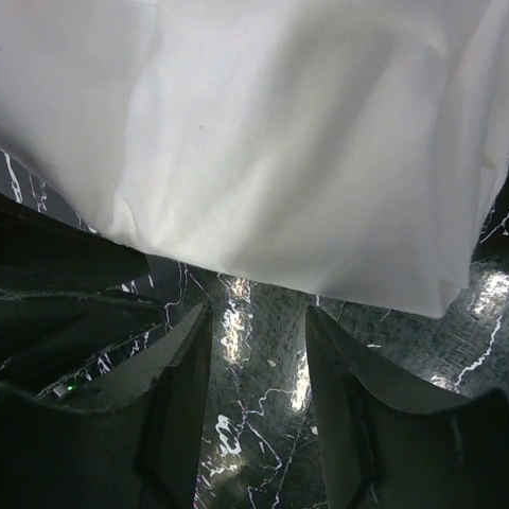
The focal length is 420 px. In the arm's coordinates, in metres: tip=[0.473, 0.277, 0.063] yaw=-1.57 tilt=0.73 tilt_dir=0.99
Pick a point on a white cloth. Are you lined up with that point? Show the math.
White cloth: at (309, 145)
Where the gripper would land if lowered straight down: (326, 258)
Offset right in the picture ≈ 0.018 m, ignoring height (the point only appears left of the landing spot because of the viewpoint)
Offset up in the picture ≈ 0.063 m
Picture right, in the arm's axes = (cos(yaw), sin(yaw)) = (cos(-1.57), sin(-1.57)) = (0.001, -1.000)
Picture up, in the arm's axes = (-sin(yaw), cos(yaw)) = (1.000, 0.001)
Move = offset right × picture right + offset up × picture up = 0.018 × (0.001, -1.000) + 0.063 × (1.000, 0.001) = (0.063, -0.018) m
Goal = tip + move = (0.473, 0.277) + (0.063, -0.018) = (0.536, 0.259) m
Length of the move = √(0.063² + (-0.018)²) = 0.066 m
Lined up (within 0.02 m)? 0.066 ≥ 0.02, so no
